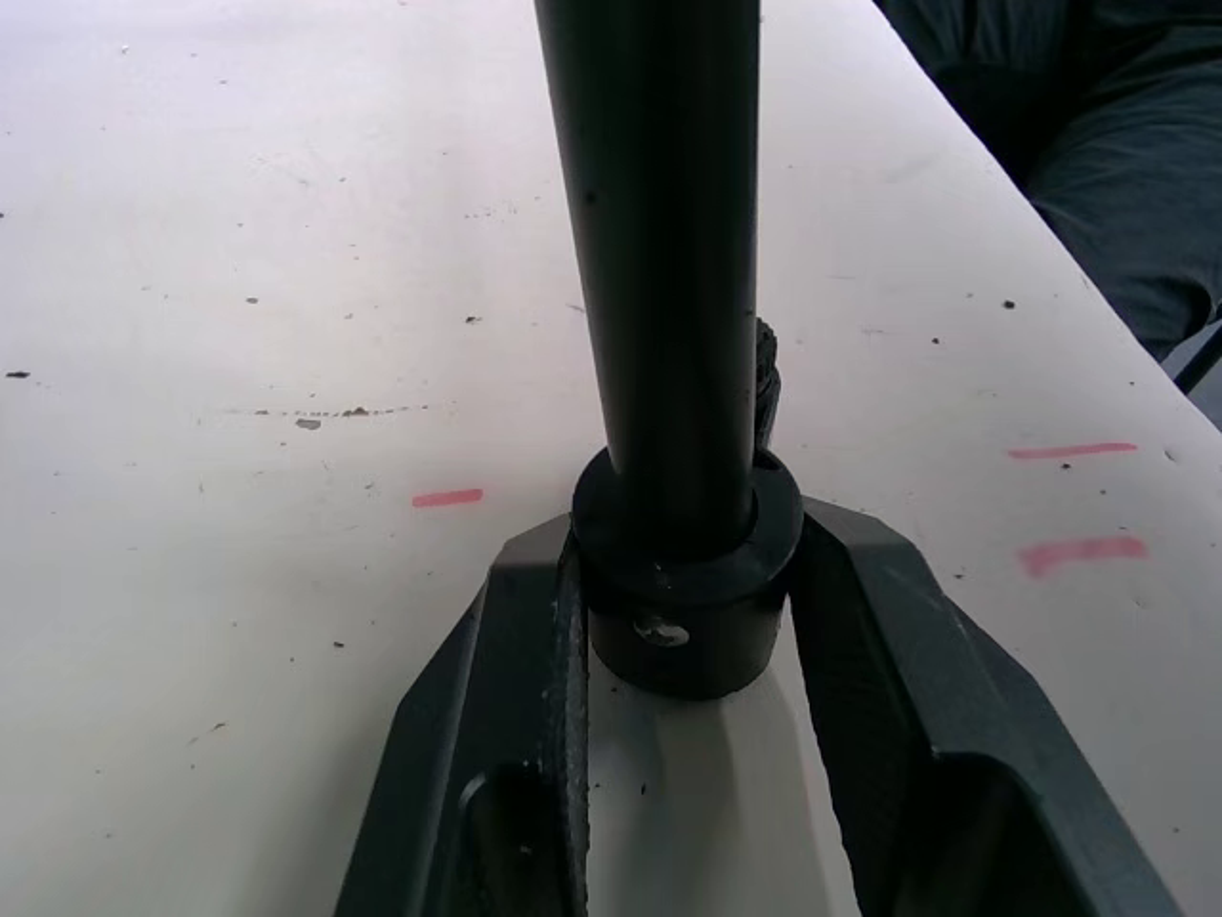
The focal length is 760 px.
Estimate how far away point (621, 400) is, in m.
0.073
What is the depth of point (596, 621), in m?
0.093
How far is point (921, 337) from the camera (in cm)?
15.2
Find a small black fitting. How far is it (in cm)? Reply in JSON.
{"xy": [684, 629], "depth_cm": 8.3}
